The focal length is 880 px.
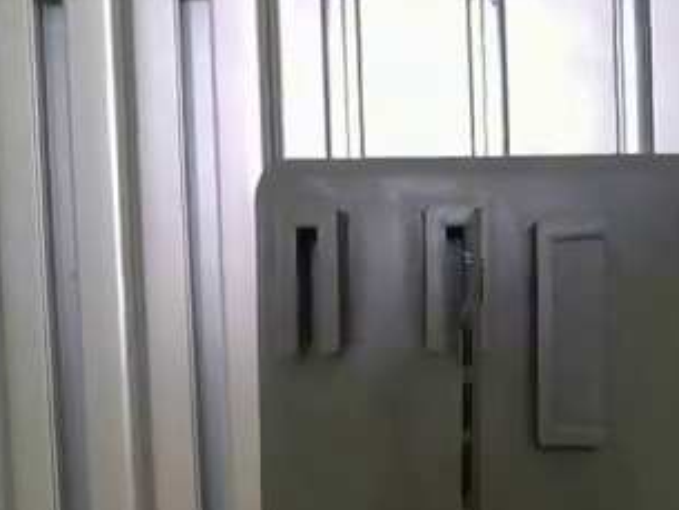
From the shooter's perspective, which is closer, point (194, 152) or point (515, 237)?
point (515, 237)

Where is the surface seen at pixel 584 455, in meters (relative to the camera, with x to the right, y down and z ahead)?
(0.065, 0.053, 0.225)

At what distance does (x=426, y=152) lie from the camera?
0.790ft

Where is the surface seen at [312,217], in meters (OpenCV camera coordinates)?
(-0.006, -0.009, 0.215)

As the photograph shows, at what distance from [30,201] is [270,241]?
0.249ft

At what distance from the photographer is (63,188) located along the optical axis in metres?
0.25

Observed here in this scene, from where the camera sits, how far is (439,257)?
0.22m

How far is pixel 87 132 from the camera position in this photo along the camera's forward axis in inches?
9.81

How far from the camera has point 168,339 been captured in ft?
0.80

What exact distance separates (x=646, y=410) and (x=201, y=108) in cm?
14.6

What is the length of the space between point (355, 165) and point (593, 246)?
0.216ft

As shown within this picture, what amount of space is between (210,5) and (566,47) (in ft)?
0.32

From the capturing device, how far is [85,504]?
0.24 metres

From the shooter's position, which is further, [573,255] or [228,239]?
[228,239]

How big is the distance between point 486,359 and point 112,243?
0.351 ft

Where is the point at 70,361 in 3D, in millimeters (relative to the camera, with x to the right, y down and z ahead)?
(-75, 30, 249)

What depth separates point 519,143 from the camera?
0.783ft

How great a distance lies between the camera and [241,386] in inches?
9.49

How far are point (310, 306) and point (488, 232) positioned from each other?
0.166 ft

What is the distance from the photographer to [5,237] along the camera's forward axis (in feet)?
0.82

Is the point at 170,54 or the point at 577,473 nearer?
the point at 577,473
